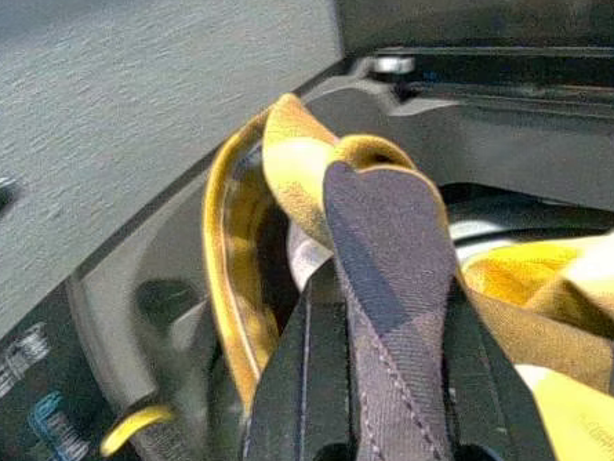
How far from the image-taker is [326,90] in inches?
18.34

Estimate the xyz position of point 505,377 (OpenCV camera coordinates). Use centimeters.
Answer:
(2.5, 1.8, 7.1)

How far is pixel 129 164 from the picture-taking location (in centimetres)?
50.6

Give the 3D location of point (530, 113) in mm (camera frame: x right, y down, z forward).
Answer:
(154, -81, 380)

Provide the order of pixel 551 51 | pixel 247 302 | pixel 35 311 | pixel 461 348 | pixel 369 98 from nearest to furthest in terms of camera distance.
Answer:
pixel 461 348 → pixel 247 302 → pixel 35 311 → pixel 551 51 → pixel 369 98

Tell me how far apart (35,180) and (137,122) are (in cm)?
10.1

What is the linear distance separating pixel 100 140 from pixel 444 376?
46.8cm

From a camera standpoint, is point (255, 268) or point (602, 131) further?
point (602, 131)

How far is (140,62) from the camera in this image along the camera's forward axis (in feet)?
1.607

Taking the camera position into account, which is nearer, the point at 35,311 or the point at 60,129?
the point at 35,311

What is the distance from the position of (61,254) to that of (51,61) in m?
0.160

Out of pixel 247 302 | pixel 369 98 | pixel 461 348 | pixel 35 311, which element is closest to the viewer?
pixel 461 348

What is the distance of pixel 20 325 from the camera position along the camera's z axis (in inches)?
10.91

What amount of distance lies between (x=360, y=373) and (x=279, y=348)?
0.011 metres

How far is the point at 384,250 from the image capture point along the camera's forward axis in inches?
3.12

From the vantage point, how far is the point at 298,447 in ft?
0.216

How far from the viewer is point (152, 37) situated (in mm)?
492

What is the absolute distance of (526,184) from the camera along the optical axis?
0.416 m

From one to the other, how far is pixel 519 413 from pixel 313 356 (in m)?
0.026

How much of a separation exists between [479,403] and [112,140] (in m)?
0.477

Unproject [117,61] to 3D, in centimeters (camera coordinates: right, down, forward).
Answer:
(-16.4, -14.6, 47.6)

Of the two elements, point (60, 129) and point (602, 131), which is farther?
point (60, 129)

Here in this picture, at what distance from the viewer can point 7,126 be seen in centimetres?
43.0
